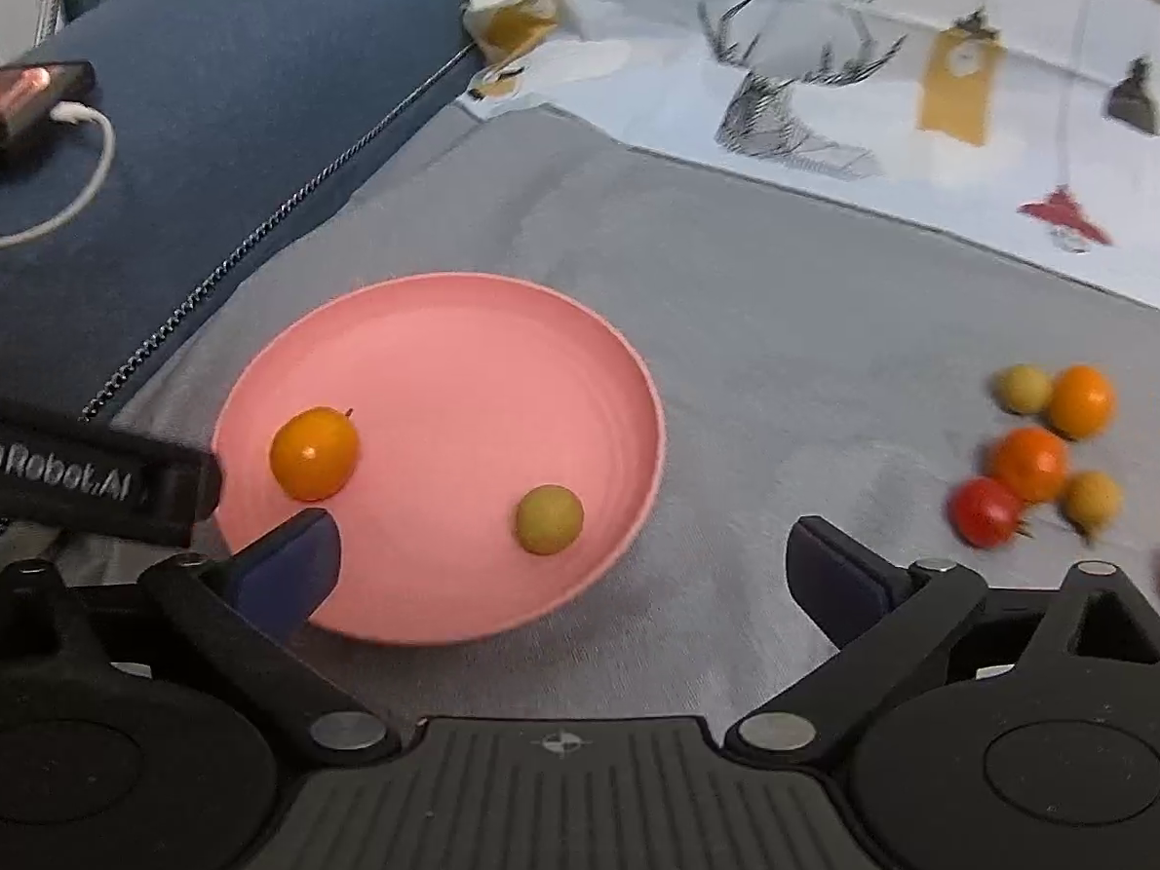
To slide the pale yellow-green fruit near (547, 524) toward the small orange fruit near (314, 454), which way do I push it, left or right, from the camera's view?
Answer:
Left
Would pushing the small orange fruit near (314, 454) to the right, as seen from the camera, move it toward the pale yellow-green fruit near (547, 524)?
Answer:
Yes
